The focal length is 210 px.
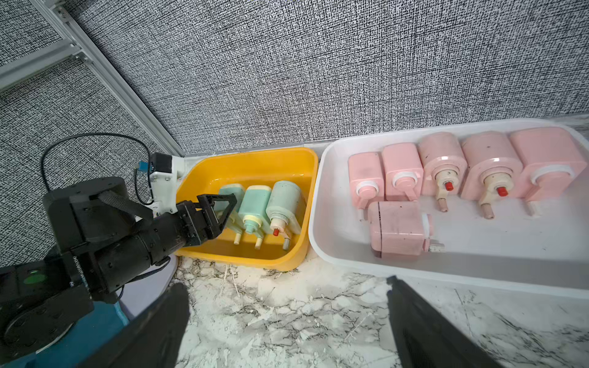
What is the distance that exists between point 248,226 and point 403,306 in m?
0.317

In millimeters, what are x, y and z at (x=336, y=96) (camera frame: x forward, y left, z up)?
(507, -123, 190)

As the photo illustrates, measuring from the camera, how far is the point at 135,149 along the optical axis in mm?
696

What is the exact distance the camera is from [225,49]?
504mm

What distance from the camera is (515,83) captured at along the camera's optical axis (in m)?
0.390

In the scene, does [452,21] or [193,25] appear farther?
[193,25]

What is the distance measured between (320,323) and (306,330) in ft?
0.077

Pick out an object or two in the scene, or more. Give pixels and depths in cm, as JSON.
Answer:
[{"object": "white box", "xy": [478, 255], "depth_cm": 28.9}]

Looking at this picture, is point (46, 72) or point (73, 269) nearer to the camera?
point (73, 269)

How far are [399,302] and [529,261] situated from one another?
330 mm

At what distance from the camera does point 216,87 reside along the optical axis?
588 mm

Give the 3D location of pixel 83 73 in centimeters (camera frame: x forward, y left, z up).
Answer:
(57.8, 57.2, 27.7)

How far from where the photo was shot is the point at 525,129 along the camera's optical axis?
293 millimetres

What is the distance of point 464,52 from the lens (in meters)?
0.382

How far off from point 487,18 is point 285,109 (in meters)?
0.417

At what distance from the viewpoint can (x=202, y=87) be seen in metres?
0.601

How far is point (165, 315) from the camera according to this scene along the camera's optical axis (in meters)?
0.080

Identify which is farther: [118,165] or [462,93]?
[118,165]
